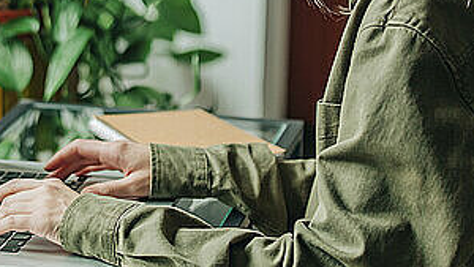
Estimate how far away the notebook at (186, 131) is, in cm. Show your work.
Edges: (91, 132), (280, 147)
Physical span ≈ 27.7 cm
Span in pixels = √((280 − 91)² + (147 − 132)²) = 190 px
Focal length ≈ 1200 px
Depth = focal length × physical span ÷ span in pixels = 1200 × 27.7 ÷ 190 = 174.9 cm
